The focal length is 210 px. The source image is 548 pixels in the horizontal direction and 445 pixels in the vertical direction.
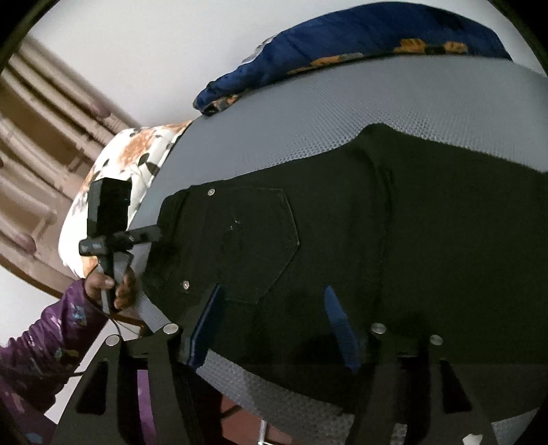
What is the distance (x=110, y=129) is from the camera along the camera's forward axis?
704 mm

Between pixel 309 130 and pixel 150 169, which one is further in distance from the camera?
pixel 150 169

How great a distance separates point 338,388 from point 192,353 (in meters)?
0.106

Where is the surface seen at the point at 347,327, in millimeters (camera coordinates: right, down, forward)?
(32, 41, 80)

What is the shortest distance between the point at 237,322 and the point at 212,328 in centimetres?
8.6

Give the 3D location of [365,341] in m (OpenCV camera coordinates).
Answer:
(0.037, 0.043, 0.069)

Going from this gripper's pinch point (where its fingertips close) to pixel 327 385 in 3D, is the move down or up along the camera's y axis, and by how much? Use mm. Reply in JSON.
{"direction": "down", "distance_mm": 70}

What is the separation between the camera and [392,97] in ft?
0.682

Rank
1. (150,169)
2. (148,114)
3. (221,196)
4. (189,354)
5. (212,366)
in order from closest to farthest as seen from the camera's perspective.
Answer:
(189,354)
(212,366)
(221,196)
(150,169)
(148,114)

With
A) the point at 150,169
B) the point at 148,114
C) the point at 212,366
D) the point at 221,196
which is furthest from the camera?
the point at 148,114

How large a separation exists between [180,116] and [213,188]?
0.725 meters

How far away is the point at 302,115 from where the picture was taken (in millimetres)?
287

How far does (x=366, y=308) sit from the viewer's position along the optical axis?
123mm

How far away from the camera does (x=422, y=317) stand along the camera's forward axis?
100mm

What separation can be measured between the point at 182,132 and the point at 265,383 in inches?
28.51

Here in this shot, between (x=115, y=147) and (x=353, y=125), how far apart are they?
2.725 feet

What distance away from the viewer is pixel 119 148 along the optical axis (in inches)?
23.11

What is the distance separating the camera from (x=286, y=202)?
0.596ft

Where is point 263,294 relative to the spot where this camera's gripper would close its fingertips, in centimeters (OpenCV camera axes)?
(-0.9, 1.5, 3.8)

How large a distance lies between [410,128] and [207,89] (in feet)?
1.797

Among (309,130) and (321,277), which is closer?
(321,277)

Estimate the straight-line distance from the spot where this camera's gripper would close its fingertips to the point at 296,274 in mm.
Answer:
34

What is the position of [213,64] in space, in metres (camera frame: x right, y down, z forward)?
(-0.185, -0.522, 0.480)

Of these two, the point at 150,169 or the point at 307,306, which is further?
the point at 150,169

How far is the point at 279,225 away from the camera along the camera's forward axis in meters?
0.178

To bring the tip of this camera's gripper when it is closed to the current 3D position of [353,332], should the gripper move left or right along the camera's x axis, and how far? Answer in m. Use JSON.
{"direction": "right", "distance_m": 0.032}

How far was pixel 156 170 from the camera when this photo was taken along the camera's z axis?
0.563 m
